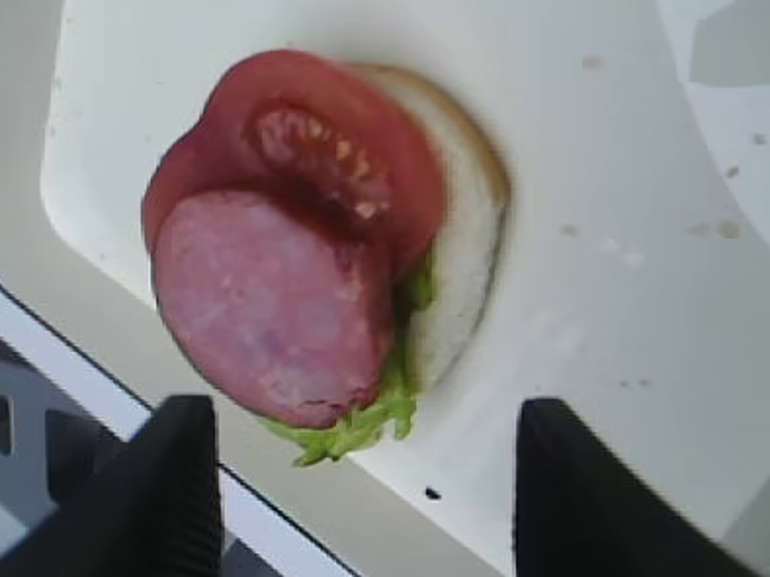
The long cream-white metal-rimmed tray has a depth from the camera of 19.0 centimetres.
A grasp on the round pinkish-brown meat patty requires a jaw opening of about 6.2 centimetres.
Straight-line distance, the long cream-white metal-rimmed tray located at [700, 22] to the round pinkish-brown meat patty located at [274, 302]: 11.1 centimetres.
